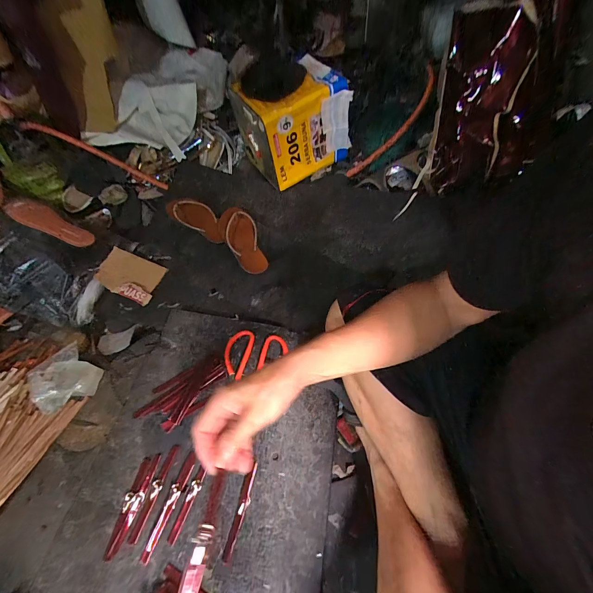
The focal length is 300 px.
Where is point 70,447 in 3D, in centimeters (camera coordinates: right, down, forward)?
(-44.1, 29.5, 58.8)

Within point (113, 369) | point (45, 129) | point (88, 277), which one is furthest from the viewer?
point (45, 129)

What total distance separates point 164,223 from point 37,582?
877 mm

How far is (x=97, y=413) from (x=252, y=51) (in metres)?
1.18

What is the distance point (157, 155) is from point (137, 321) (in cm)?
57.1

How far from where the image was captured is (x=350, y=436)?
55.1cm

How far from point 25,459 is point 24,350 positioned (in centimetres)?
27.1

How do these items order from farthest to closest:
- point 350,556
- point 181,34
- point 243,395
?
point 181,34
point 350,556
point 243,395

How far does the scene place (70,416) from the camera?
63.7 centimetres

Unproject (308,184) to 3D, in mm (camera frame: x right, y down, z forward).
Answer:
(37, -354, 949)

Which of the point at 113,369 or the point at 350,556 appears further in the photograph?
the point at 113,369

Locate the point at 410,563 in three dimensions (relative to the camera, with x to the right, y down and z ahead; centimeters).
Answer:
(14.1, 32.9, 37.1)

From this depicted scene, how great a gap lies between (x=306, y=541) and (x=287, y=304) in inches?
17.90

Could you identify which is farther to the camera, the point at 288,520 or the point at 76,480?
the point at 76,480

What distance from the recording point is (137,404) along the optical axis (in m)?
0.59

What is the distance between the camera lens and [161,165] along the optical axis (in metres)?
0.96

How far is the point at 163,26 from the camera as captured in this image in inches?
38.80

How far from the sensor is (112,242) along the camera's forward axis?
851 mm

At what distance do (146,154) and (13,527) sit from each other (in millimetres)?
980

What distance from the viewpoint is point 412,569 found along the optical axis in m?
0.36

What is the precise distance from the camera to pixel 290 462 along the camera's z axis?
51.9 centimetres

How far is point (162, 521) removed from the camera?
489 mm

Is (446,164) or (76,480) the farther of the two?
(446,164)
